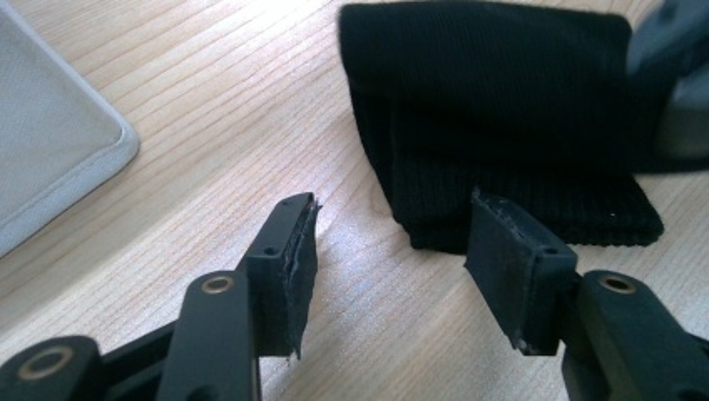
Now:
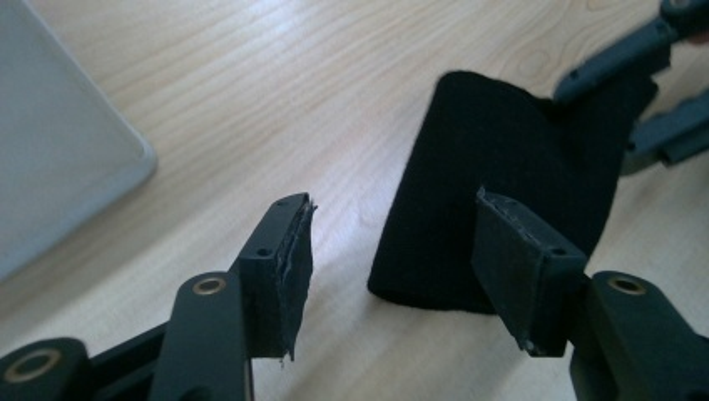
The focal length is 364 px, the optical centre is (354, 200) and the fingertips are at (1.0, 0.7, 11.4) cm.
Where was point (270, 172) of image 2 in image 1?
[266, 154]
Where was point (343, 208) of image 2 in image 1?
[351, 193]
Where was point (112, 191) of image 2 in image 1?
[87, 179]
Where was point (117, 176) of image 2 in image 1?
[91, 162]
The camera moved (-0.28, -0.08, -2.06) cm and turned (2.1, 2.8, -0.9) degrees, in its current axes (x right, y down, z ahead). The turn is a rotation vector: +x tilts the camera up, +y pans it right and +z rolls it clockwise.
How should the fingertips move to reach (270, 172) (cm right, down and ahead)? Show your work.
Match in image 1: (266, 154)
Lens distortion: small
Corrected for the turn = (266, 154) rotated by (-2.1, -2.8, 0.9) degrees = (248, 165)
Parallax in x = 248 − 270 = -22 px
Pixels from centre = 248 − 354 = -106 px
Depth = (focal length × move right − pixels from centre × move ahead) / parallax = (364 × (-0.28) − (-106) × (-2.06)) / (-22) = (-101.92 − 218.36) / (-22) = -320.28 / (-22) = 14.6 cm
Right of the camera = (x − centre x) × depth / focal length = (270 − 354) × 14.6 / 364 = -3.4 cm
Down from the camera = (y − centre y) × depth / focal length = (172 − 200) × 14.6 / 364 = -1.1 cm
Offset = (right, down, depth) − fingertips = (-3.4, -1.1, 14.6) − (1.0, 0.7, 11.4) = (-4.4, -1.8, 3.2) cm
Would the fingertips close on that exact spot? no
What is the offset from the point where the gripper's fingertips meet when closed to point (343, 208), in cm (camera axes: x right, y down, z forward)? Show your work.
Match in image 1: (351, 193)
Lens distortion: small
Corrected for the turn = (351, 193) rotated by (-2.1, -2.8, 0.9) degrees = (333, 206)
Parallax in x = 333 − 343 = -10 px
Pixels from centre = 333 − 354 = -21 px
Depth = (focal length × move right − pixels from centre × move ahead) / parallax = (364 × (-0.28) − (-21) × (-2.06)) / (-10) = (-101.92 − 43.26) / (-10) = -145.18 / (-10) = 14.5 cm
Right of the camera = (x − centre x) × depth / focal length = (343 − 354) × 14.5 / 364 = -0.4 cm
Down from the camera = (y − centre y) × depth / focal length = (208 − 200) × 14.5 / 364 = 0.3 cm
Offset = (right, down, depth) − fingertips = (-0.4, 0.3, 14.5) − (1.0, 0.7, 11.4) = (-1.4, -0.4, 3.1) cm
Would the fingertips close on that exact spot? no
